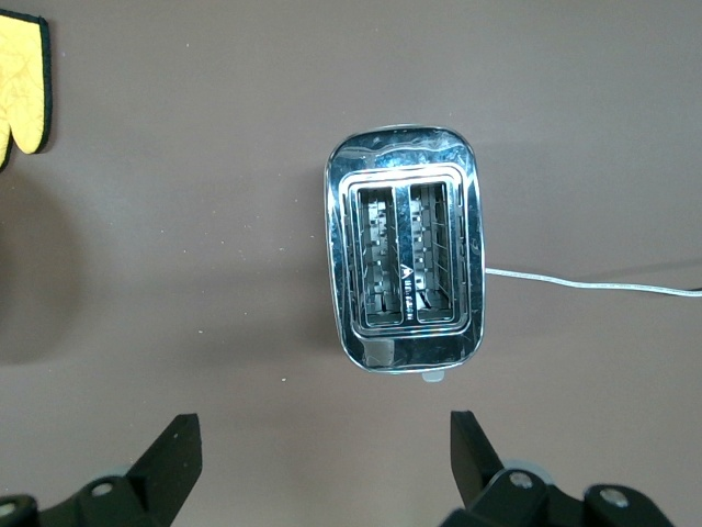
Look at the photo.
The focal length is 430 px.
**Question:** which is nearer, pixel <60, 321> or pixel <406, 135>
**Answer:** pixel <406, 135>

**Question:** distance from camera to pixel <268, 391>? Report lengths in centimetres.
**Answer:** 63.8 centimetres

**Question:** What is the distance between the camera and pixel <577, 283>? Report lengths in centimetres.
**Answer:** 59.3 centimetres

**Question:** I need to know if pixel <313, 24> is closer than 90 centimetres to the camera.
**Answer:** yep

